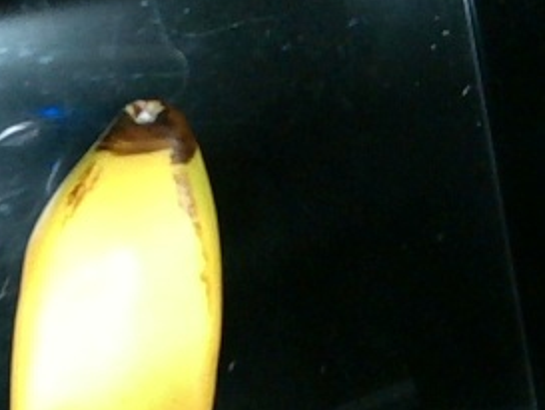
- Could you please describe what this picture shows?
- A close-up shows a yellow banana with a brown tip, brightly lit against a dark, shiny surface with a few marks and reflections.
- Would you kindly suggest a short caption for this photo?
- Banana tip against a dark surface
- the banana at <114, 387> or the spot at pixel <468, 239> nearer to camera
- The banana at <114, 387>.
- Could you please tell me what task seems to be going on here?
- Unclear, perhaps approaching a banana
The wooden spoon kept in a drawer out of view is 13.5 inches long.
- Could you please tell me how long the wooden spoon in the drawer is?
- 13.5 inches
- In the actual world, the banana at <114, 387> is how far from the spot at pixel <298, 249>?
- 71 mm.
